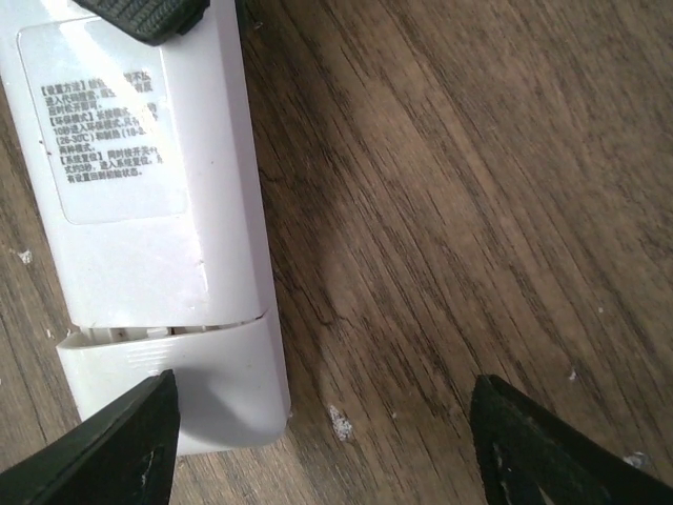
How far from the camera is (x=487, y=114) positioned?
0.371 feet

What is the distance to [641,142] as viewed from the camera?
106mm

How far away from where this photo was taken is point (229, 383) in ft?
0.327

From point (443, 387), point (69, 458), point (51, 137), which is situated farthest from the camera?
point (443, 387)

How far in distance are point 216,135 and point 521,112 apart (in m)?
0.081

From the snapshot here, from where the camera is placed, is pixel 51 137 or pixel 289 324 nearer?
pixel 51 137

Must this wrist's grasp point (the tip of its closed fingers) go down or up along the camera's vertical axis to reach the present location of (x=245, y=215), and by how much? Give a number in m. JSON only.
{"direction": "up", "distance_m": 0.043}

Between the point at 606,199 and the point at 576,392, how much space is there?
51 millimetres

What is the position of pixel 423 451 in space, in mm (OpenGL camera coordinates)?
(24, -55, -112)

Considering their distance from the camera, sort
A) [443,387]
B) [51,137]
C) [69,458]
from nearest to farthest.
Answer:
[69,458] < [51,137] < [443,387]

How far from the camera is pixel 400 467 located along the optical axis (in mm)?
113

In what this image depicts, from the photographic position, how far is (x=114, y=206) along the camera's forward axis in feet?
0.299

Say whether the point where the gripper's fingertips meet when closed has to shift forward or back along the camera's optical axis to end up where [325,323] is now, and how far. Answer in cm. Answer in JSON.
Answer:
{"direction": "forward", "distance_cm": 2.3}

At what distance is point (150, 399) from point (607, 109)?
13.1 cm

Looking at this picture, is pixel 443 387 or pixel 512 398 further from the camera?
pixel 443 387

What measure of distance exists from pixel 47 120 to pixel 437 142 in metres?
0.095

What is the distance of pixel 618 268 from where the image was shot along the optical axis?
10.6 centimetres

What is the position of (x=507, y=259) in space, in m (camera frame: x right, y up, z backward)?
(0.047, -0.002, -0.111)

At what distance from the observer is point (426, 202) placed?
0.115 metres

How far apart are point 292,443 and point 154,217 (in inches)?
2.93

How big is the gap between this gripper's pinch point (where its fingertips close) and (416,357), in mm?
29

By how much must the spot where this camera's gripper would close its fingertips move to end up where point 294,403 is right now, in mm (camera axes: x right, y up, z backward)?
(-13, -9, -24)

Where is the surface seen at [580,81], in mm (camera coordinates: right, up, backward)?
(66, 46, -109)

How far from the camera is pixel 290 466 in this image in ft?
0.387

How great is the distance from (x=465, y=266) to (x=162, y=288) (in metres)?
0.078

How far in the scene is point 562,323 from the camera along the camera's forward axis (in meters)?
0.108
